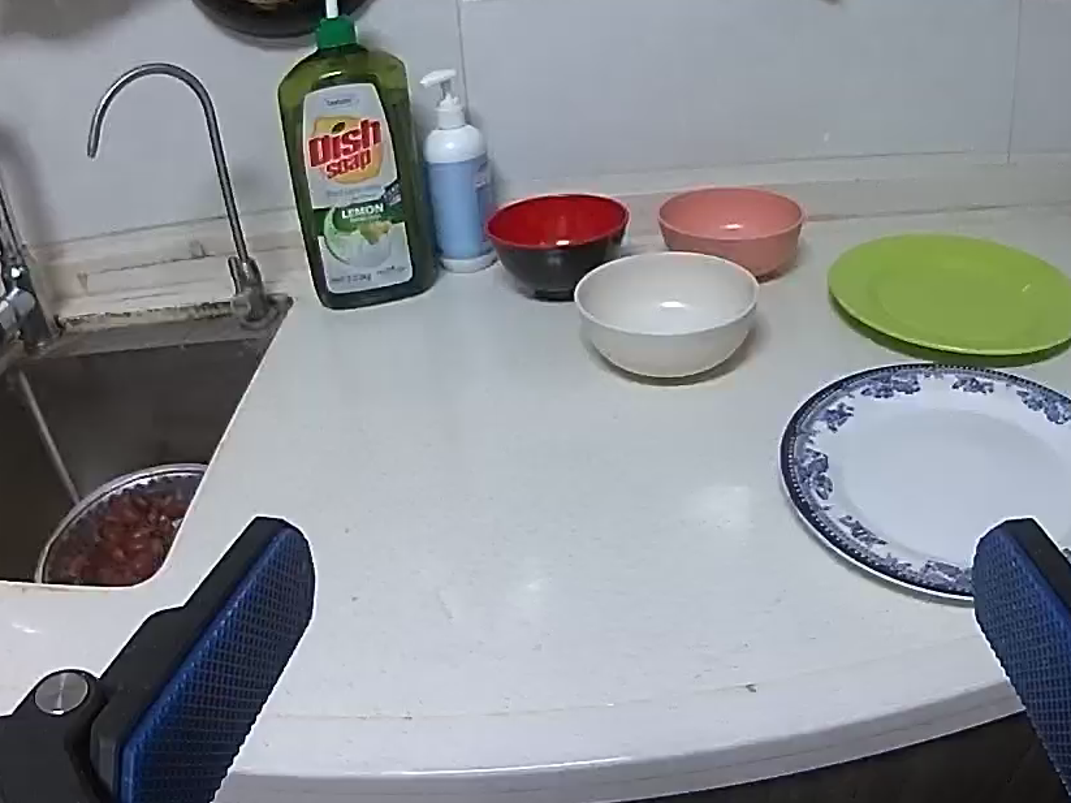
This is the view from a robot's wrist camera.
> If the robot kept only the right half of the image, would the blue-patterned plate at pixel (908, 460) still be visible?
yes
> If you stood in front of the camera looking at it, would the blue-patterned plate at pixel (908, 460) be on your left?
yes
